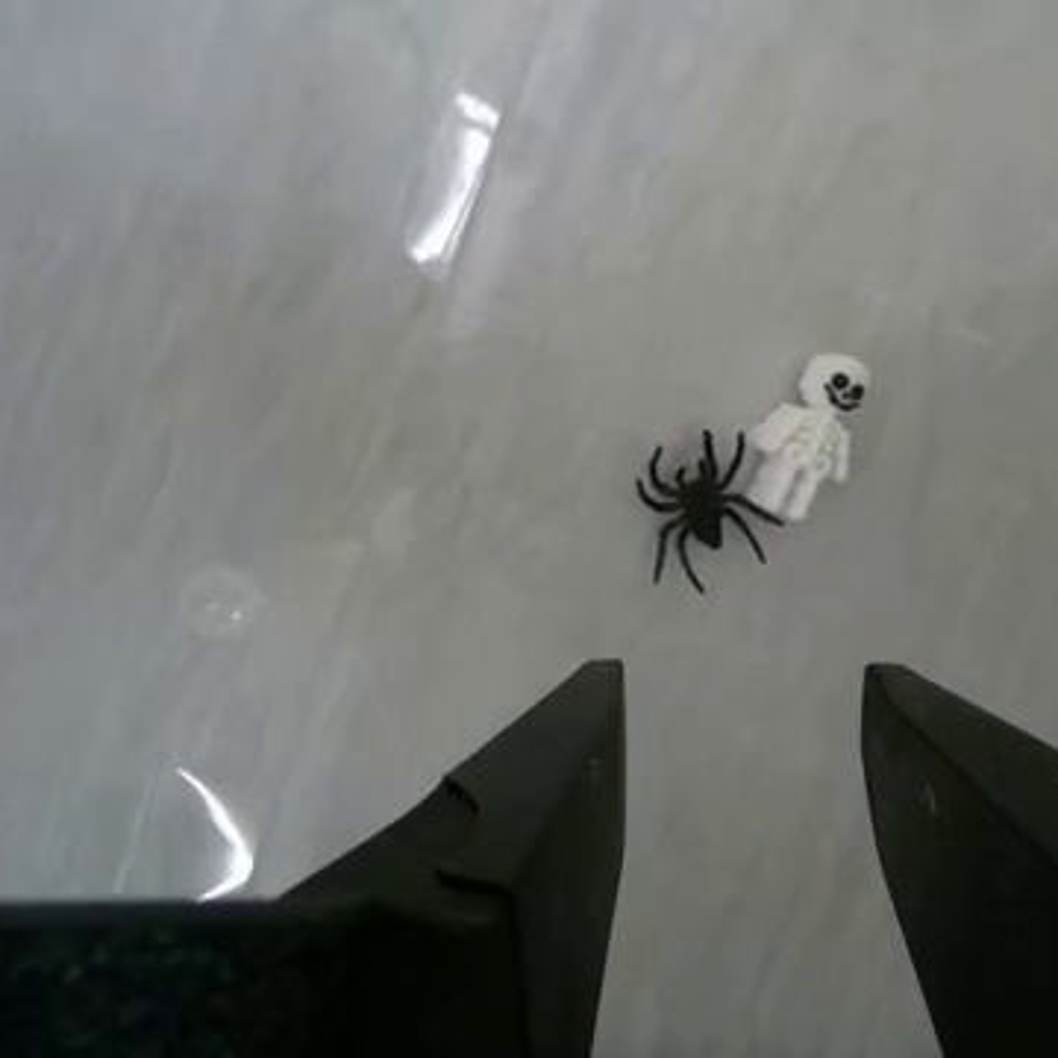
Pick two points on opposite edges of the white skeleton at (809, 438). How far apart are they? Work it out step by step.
True span: about 3.6 cm
Endpoints: (756, 503), (867, 370)
Span in the image = sqrt((867 - 756)^2 + (503 - 370)^2) = 173 px
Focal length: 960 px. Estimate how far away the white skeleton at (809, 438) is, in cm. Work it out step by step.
Depth = focal length * true span / span in the image = 960 * 3.6 / 173 = 20.0 cm
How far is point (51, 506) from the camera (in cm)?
15.3
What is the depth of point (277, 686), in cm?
17.4
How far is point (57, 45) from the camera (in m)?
0.138
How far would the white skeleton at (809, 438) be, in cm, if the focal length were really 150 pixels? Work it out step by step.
Depth = focal length * true span / span in the image = 150 * 3.6 / 173 = 3.1 cm
